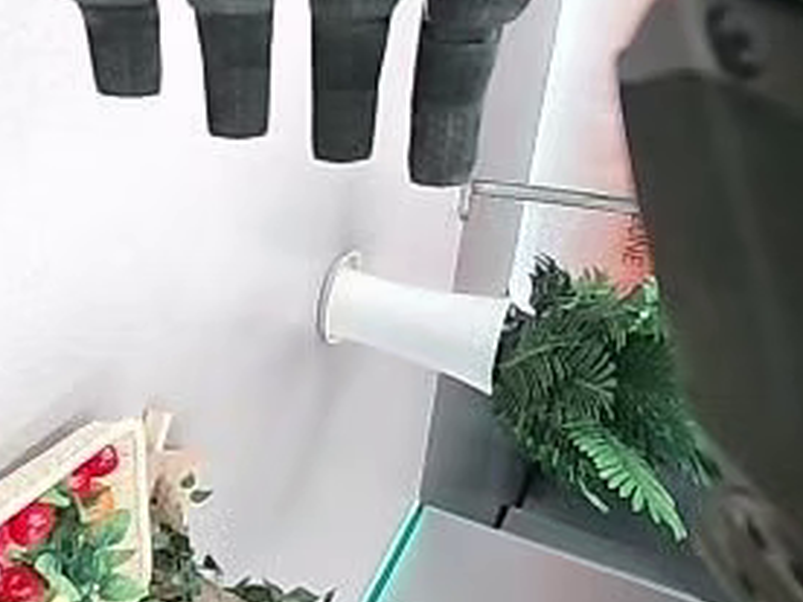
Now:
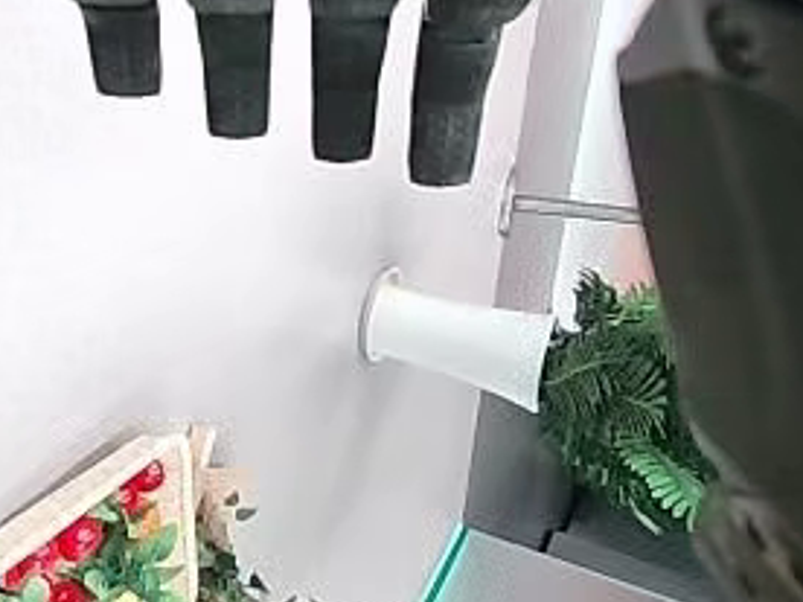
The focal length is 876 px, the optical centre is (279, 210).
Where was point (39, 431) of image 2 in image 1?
out of view
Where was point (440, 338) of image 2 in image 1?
[398, 321]
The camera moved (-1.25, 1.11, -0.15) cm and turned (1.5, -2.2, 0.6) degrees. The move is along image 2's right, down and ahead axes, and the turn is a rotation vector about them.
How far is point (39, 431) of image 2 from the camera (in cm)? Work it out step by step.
In image 1: out of view, so can't triangulate
Estimated depth ≈ 110.2 cm
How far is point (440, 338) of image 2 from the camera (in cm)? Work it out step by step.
In image 1: (398, 321)
Lens distortion: small
Corrected for the turn = (398, 321) rotated by (-1.5, 2.2, -0.6) degrees = (434, 344)
Shift in x = 434 - 440 = -6 px, too small to triangulate
Estimated depth ≈ 191.0 cm
